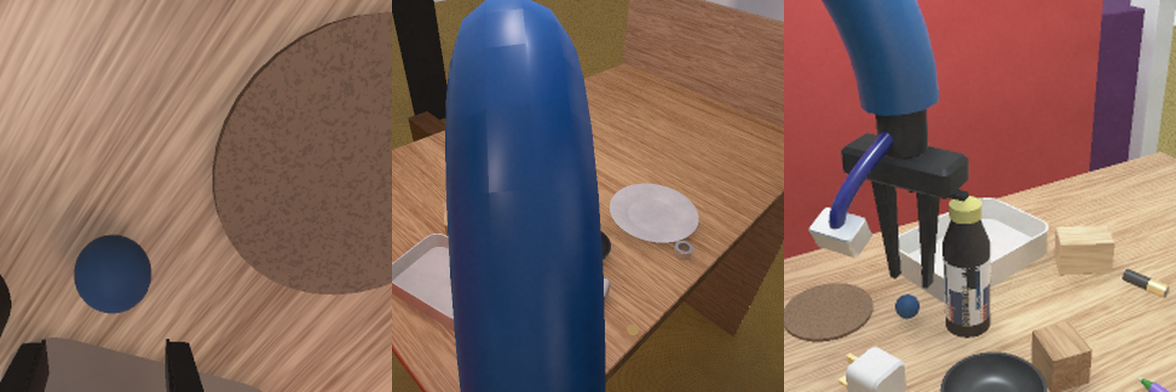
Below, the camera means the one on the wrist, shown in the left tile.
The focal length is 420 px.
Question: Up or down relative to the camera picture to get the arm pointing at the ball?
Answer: up

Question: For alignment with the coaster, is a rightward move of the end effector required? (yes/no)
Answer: yes

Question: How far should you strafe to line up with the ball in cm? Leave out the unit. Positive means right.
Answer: 0.1

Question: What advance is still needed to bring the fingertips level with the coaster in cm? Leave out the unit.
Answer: 3.6

